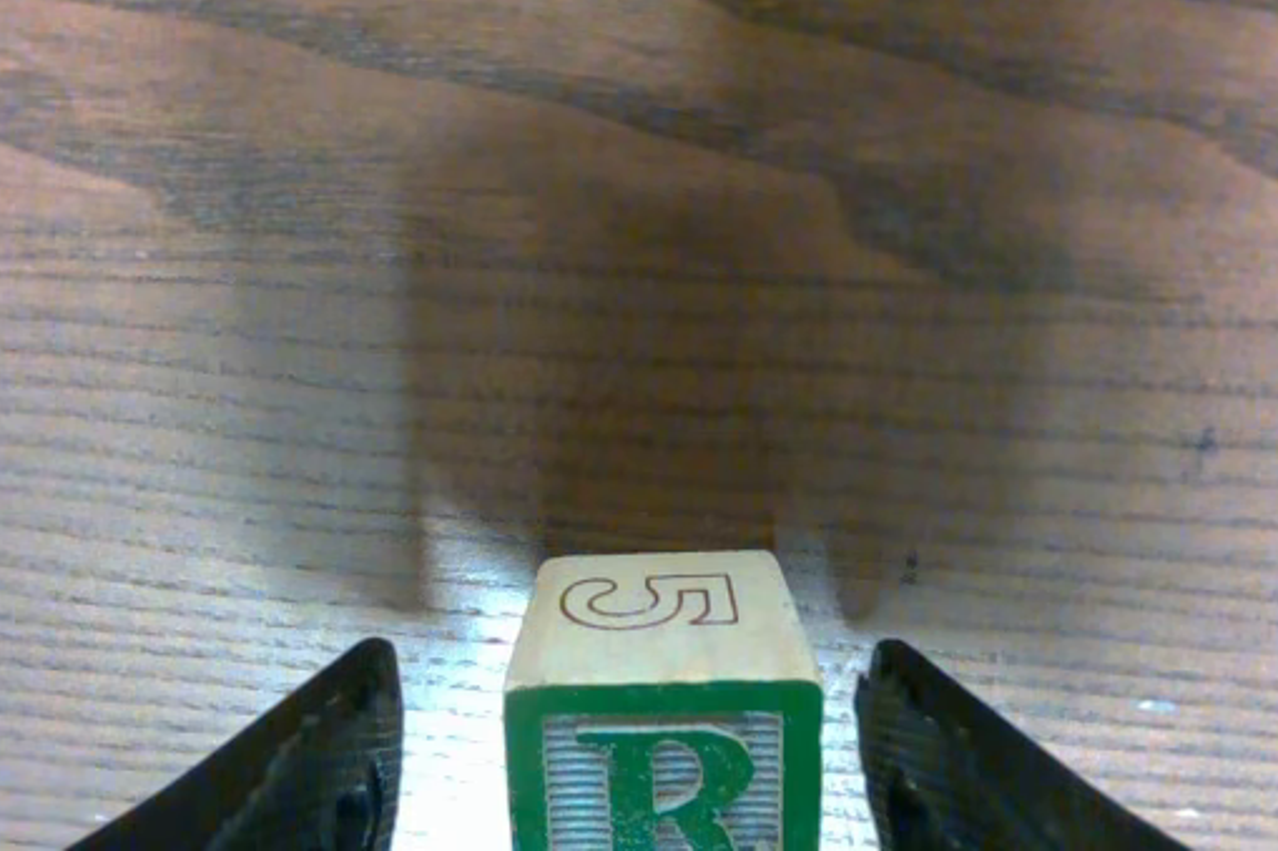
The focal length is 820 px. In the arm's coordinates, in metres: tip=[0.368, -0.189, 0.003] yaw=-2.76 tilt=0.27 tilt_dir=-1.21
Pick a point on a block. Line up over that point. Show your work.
Block: at (664, 689)
Going straight down, the gripper lands at: (615, 688)
Error right in the image ≈ 0.004 m
Error up in the image ≈ 0.010 m
Image right, in the arm's axes = (cos(yaw), sin(yaw)) = (cos(-2.76), sin(-2.76)) = (-0.928, -0.372)
Image up, in the arm's axes = (-sin(yaw), cos(yaw)) = (0.372, -0.928)
Move = error right × image right + error up × image up = 0.004 × (-0.928, -0.372) + 0.010 × (0.372, -0.928) = (0.000, -0.011) m
Target = tip + move = (0.368, -0.189) + (0.000, -0.011) = (0.368, -0.200) m
Distance to move = √(0.000² + (-0.011)²) = 0.011 m
Lined up already (within 0.02 m)? 0.011 < 0.02, so yes
